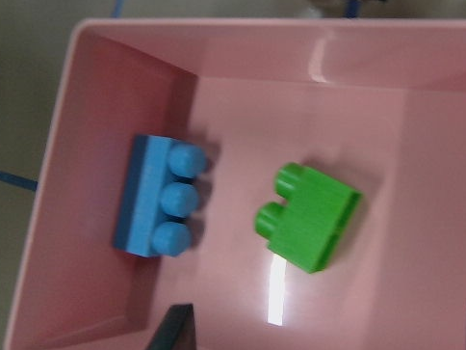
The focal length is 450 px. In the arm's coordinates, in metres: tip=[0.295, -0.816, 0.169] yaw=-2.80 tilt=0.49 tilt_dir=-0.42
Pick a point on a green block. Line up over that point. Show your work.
Green block: at (307, 215)
Where the gripper would land: (400, 283)
Gap right in the image ≈ -0.053 m
Gap up in the image ≈ 0.046 m
Image right, in the arm's axes = (cos(yaw), sin(yaw)) = (cos(-2.80), sin(-2.80)) = (-0.942, -0.335)
Image up, in the arm's axes = (-sin(yaw), cos(yaw)) = (0.335, -0.942)
Move = gap right × image right + gap up × image up = -0.053 × (-0.942, -0.335) + 0.046 × (0.335, -0.942) = (0.065, -0.026) m
Goal = tip + move = (0.295, -0.816) + (0.065, -0.026) = (0.360, -0.842) m
Distance to move = √(0.065² + (-0.026)²) = 0.070 m
Already lined up (within 0.02 m)? 0.070 ≥ 0.02, so no
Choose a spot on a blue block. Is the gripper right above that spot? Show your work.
Blue block: at (160, 199)
Where the gripper would land: (400, 283)
Gap right in the image ≈ -0.177 m
Gap up in the image ≈ 0.065 m
Image right, in the arm's axes = (cos(yaw), sin(yaw)) = (cos(-2.80), sin(-2.80)) = (-0.942, -0.335)
Image up, in the arm's axes = (-sin(yaw), cos(yaw)) = (0.335, -0.942)
Move = gap right × image right + gap up × image up = -0.177 × (-0.942, -0.335) + 0.065 × (0.335, -0.942) = (0.189, -0.002) m
Goal = tip + move = (0.295, -0.816) + (0.189, -0.002) = (0.484, -0.818) m
Distance to move = √(0.189² + (-0.002)²) = 0.189 m
Lined up (within 0.02 m)? 0.189 ≥ 0.02, so no
